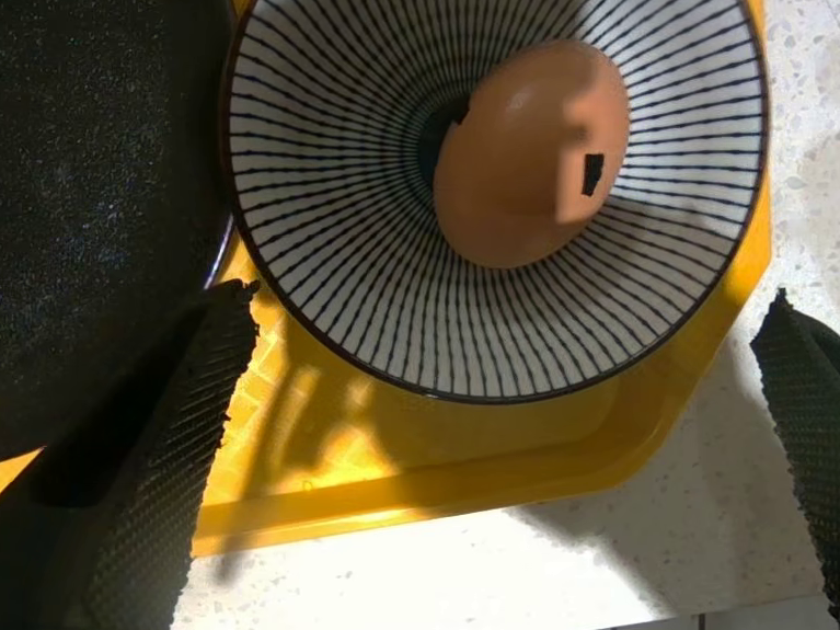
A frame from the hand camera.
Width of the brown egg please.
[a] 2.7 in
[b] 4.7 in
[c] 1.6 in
c
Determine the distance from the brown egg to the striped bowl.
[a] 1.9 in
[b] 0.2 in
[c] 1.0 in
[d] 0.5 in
a
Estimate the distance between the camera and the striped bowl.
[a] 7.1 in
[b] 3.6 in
a
